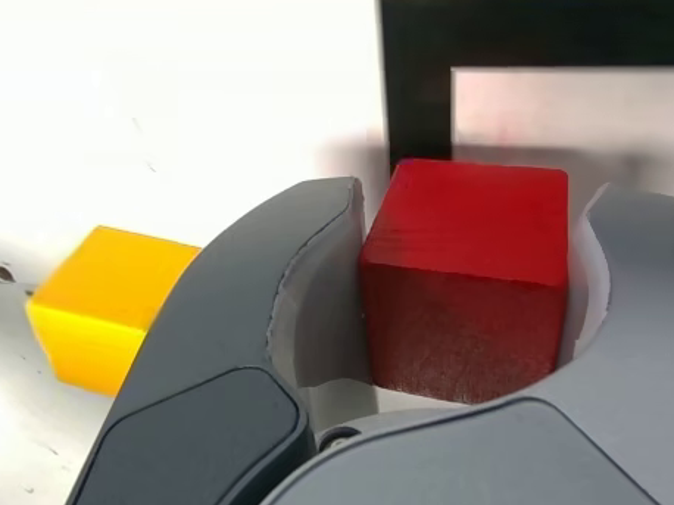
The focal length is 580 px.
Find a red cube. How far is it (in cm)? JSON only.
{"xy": [468, 277], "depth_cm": 10.7}
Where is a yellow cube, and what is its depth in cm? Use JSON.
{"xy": [111, 304], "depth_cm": 17.7}
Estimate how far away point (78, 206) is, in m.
0.20
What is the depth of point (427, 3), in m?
0.13
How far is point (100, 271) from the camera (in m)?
0.19
